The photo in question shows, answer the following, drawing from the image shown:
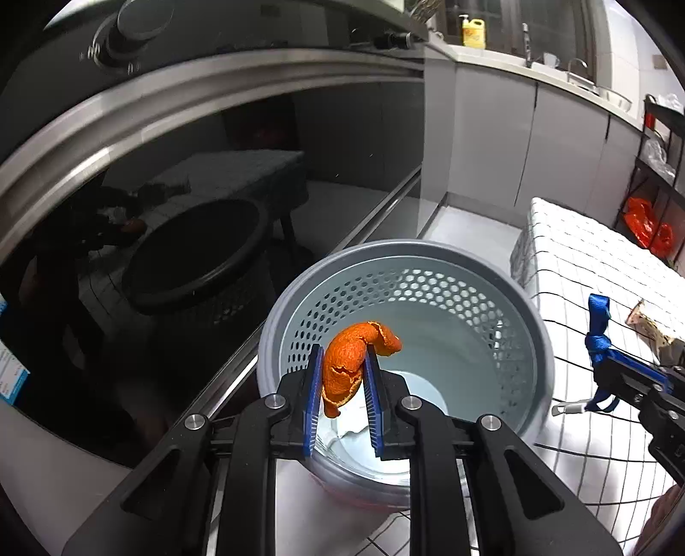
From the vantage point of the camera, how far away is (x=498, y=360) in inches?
9.97

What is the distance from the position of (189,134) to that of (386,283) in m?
0.27

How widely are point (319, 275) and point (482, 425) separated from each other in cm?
22.6

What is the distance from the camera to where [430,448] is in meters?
0.06

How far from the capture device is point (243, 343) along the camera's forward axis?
0.30m

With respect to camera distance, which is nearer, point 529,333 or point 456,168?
point 529,333

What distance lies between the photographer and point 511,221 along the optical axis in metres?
1.06

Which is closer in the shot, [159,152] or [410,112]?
[159,152]

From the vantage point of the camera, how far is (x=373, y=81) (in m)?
0.33

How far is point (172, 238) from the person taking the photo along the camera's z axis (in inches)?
7.26

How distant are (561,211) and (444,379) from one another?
42.2 cm

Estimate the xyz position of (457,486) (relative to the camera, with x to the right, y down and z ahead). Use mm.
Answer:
(27, 47, 44)

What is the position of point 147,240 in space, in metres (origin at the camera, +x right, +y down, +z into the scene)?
(-0.155, -0.036, 0.163)

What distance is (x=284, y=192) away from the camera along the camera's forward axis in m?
0.28

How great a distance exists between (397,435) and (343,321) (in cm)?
26.4

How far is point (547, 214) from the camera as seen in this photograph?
37.7cm

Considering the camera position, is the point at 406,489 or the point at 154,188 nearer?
the point at 406,489

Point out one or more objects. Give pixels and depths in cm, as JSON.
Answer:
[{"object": "grey basket", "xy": [505, 291], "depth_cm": 23.7}]
